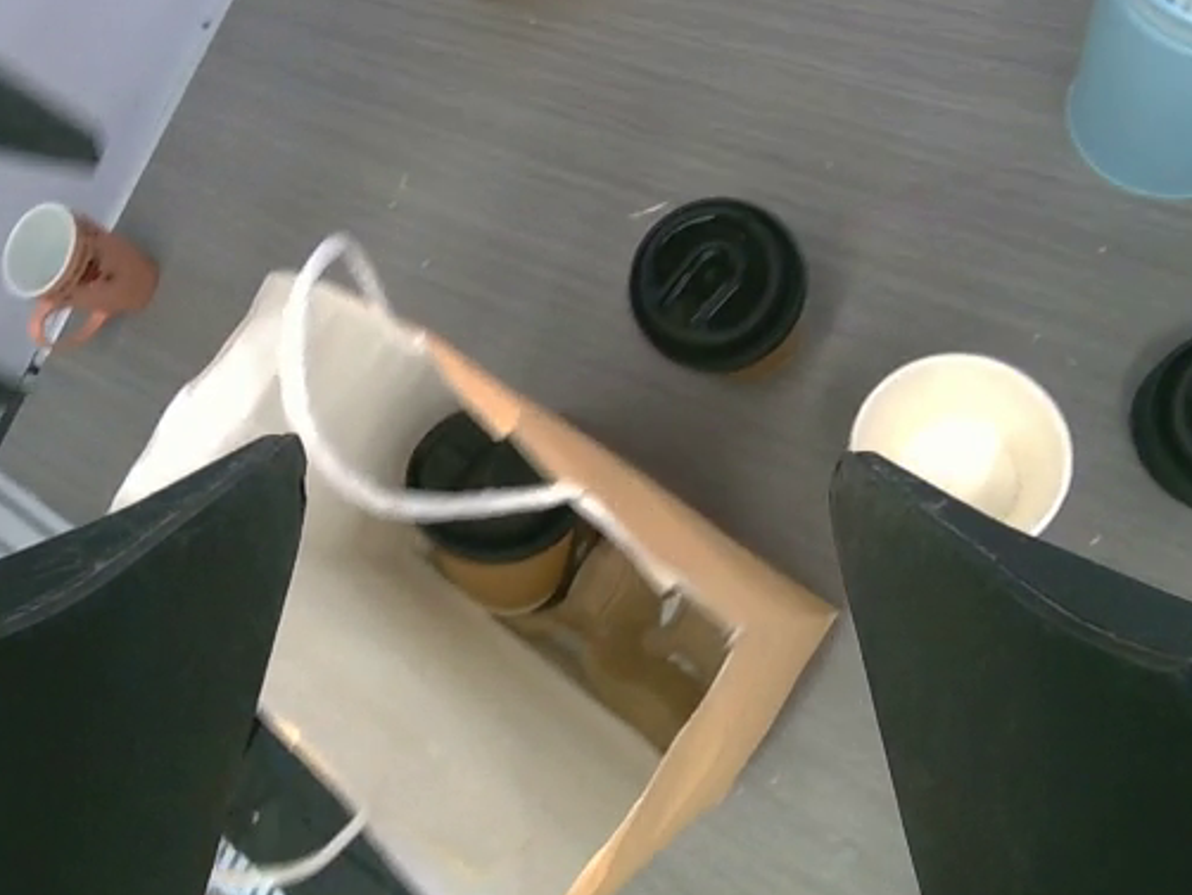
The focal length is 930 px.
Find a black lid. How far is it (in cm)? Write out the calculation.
Position in the image: (715, 274)
Edge pixels: (655, 346), (777, 224)
Size in the image = √((777 − 655)² + (346 − 224)²) = 173 px
Actual size ≈ 8.4 cm
Distance = focal length × actual size / size in the image = 930 × 8.4 / 173 = 45.2 cm
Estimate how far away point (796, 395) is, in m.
0.529
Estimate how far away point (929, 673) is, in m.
0.108
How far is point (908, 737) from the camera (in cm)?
11.5
